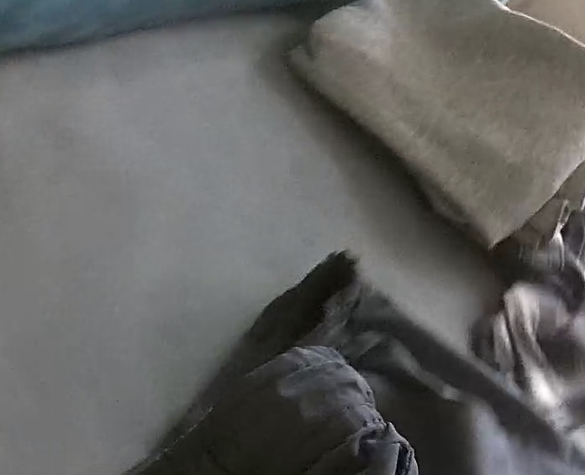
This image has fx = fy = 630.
<question>How much further from the lens than the surface at <196, 346> is the surface at <86, 101>?
a) 6.2 centimetres b) 13.4 centimetres c) 2.9 centimetres</question>
<answer>a</answer>
<question>So which is further, the surface at <555, 91> or the surface at <54, 460>?
a) the surface at <54, 460> b) the surface at <555, 91></question>
<answer>b</answer>
<question>what depth is the surface at <65, 65> at
a) 19.1 centimetres b) 35.3 centimetres</question>
<answer>b</answer>
<question>What's the depth to the surface at <554, 196>?
a) 39.4 centimetres b) 18.9 centimetres</question>
<answer>a</answer>
<question>Judging from the image, how far is the surface at <54, 460> from the surface at <555, 91>?
a) 79.6 centimetres b) 38.5 centimetres c) 164.4 centimetres</question>
<answer>b</answer>
<question>camera to the surface at <276, 319> distance pls
a) 13.8 centimetres b) 29.3 centimetres</question>
<answer>b</answer>
